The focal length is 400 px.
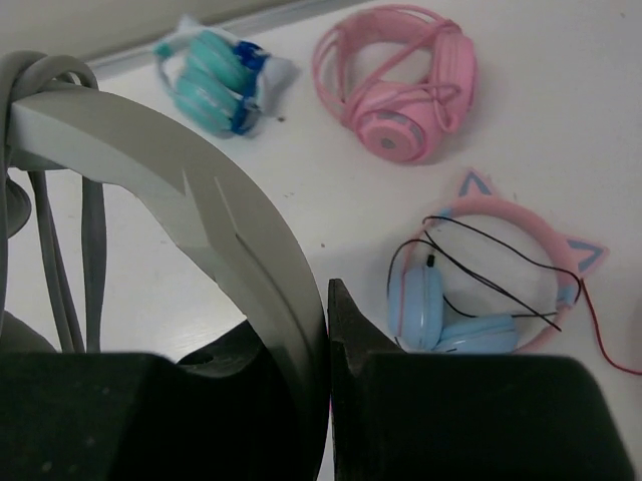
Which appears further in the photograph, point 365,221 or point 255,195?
point 365,221

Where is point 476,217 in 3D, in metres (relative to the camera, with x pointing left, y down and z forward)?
(-0.175, -0.023, 0.467)

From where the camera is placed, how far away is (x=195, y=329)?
48.8 centimetres

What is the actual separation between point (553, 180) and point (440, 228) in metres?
0.15

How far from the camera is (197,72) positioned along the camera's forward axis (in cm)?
47.8

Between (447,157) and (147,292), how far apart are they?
41.9cm

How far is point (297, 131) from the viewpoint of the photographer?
52.6cm

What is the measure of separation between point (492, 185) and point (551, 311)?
0.506ft

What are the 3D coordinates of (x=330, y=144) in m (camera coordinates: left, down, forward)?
(-0.001, -0.121, 0.515)

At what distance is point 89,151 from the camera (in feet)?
0.26

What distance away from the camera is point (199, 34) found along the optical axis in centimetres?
49.7

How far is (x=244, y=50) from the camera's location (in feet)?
1.60

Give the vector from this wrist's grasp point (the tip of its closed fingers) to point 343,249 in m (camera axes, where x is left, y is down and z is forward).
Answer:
(-0.023, -0.005, 0.335)

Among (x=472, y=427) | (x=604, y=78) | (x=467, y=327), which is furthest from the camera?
(x=604, y=78)

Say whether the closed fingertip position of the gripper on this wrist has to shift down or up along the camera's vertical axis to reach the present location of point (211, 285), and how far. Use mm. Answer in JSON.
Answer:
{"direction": "down", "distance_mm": 41}

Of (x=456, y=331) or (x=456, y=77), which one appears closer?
(x=456, y=331)

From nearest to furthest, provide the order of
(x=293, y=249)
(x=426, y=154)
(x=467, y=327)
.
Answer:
(x=293, y=249) < (x=467, y=327) < (x=426, y=154)

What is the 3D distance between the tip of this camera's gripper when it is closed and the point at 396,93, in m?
0.32

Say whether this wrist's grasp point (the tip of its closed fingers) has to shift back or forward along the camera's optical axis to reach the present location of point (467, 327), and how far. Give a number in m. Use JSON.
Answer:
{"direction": "forward", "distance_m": 0.227}

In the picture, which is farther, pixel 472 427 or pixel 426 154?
pixel 426 154

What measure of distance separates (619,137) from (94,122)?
561mm

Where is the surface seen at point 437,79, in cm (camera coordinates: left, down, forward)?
(-11.3, -16.5, 40.8)

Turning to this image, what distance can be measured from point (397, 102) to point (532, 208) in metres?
0.21

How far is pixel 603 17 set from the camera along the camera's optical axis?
50.1 cm

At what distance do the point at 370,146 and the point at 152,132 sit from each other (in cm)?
39.7

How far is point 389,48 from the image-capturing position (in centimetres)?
53.0

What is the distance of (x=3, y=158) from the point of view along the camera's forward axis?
83mm
